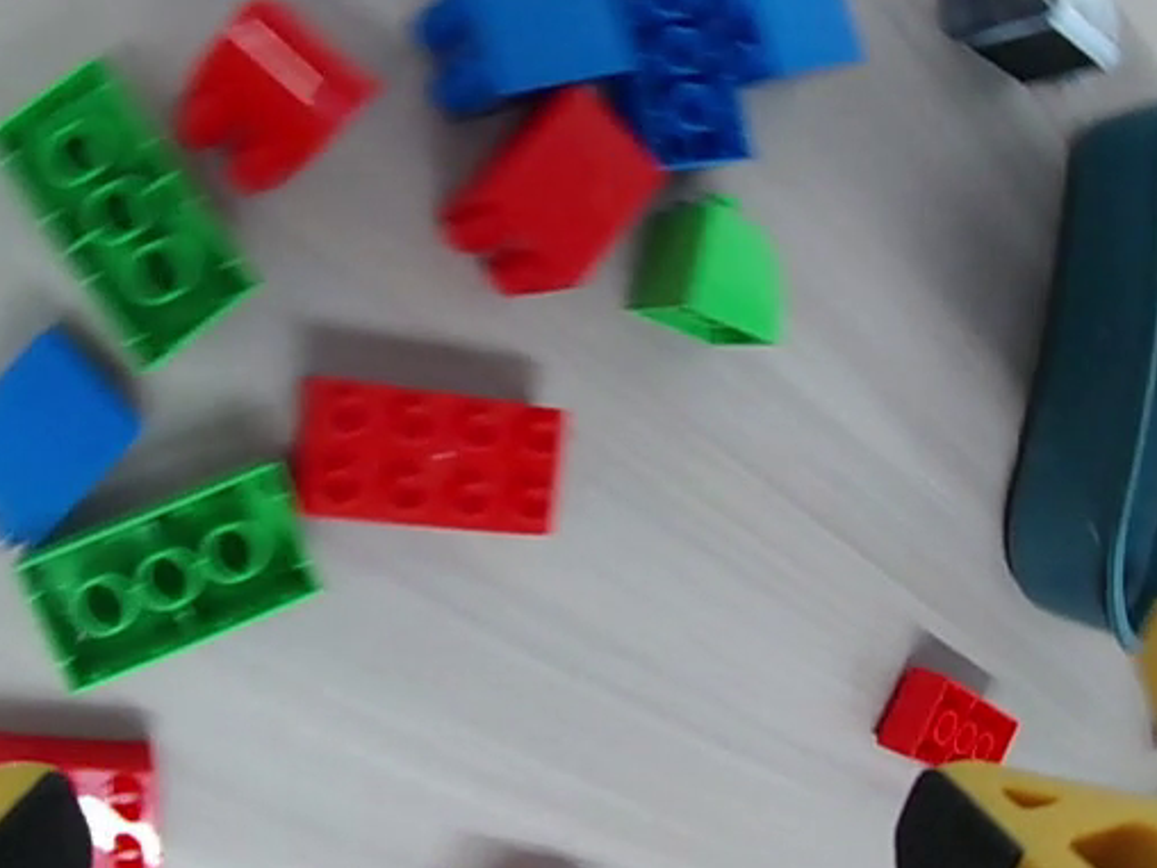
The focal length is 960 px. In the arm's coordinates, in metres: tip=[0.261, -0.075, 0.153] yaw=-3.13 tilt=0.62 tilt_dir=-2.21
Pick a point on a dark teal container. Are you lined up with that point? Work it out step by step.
Dark teal container: pixel (1130, 415)
Spot straight below the gripper: (236, 608)
Gap right in the image ~ 0.295 m
Gap up in the image ~ 0.042 m
Image right, in the arm's axes = (cos(yaw), sin(yaw)) = (cos(-3.13), sin(-3.13)) = (-1.000, -0.012)
Image up, in the arm's axes = (-sin(yaw), cos(yaw)) = (0.012, -1.000)
Move = gap right * image right + gap up * image up = 0.295 * (-1.000, -0.012) + 0.042 * (0.012, -1.000) = (-0.294, -0.046) m
New position = tip + move = (0.261, -0.075) + (-0.294, -0.046) = (-0.033, -0.121) m
Length of the move = sqrt((-0.294)**2 + (-0.046)**2) = 0.298 m
Lined up (within 0.02 m)? 0.298 >= 0.02, so no
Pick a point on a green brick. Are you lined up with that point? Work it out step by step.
Green brick: pixel (94, 165)
Spot straight below the gripper: (236, 608)
Gap right in the image ~ -0.033 m
Gap up in the image ~ 0.099 m
Image right, in the arm's axes = (cos(yaw), sin(yaw)) = (cos(-3.13), sin(-3.13)) = (-1.000, -0.012)
Image up, in the arm's axes = (-sin(yaw), cos(yaw)) = (0.012, -1.000)
Move = gap right * image right + gap up * image up = -0.033 * (-1.000, -0.012) + 0.099 * (0.012, -1.000) = (0.034, -0.099) m
New position = tip + move = (0.261, -0.075) + (0.034, -0.099) = (0.295, -0.174) m
Length of the move = sqrt(0.034**2 + (-0.099)**2) = 0.105 m
Lined up (within 0.02 m)? 0.105 >= 0.02, so no
